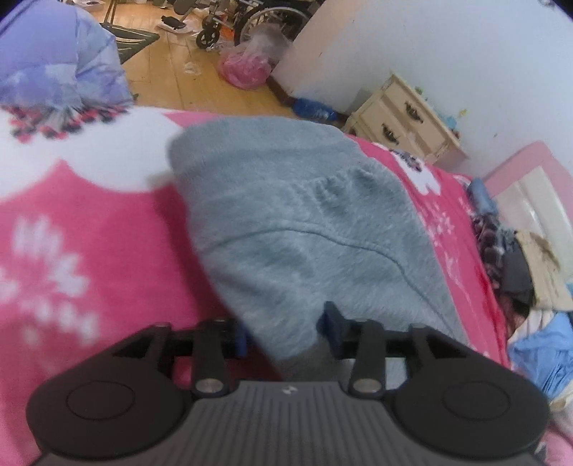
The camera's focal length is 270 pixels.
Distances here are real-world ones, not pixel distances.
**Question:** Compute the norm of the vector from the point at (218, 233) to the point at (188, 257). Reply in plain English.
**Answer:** The segment joining the point at (218, 233) and the point at (188, 257) has a length of 4.7 cm.

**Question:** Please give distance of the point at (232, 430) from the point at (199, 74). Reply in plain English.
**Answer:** The point at (199, 74) lies at a distance from the point at (232, 430) of about 147.8 cm.

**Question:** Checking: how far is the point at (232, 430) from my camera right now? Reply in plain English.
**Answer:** Looking through the camera, the point at (232, 430) is about 4.4 cm away.

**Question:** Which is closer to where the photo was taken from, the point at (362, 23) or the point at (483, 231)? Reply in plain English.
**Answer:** Of the point at (362, 23) and the point at (483, 231), the shallower in depth is the point at (483, 231).

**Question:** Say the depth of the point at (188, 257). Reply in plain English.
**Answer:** Judging by eye, the point at (188, 257) is 15.4 cm from the camera.

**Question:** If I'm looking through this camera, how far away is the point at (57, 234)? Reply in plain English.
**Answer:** Measured from the camera, the point at (57, 234) is 10.8 cm away.

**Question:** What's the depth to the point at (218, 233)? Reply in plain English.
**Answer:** The range from the camera to the point at (218, 233) is 11.9 cm.

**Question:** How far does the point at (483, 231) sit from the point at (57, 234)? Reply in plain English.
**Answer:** The distance of the point at (57, 234) from the point at (483, 231) is about 76.1 cm.

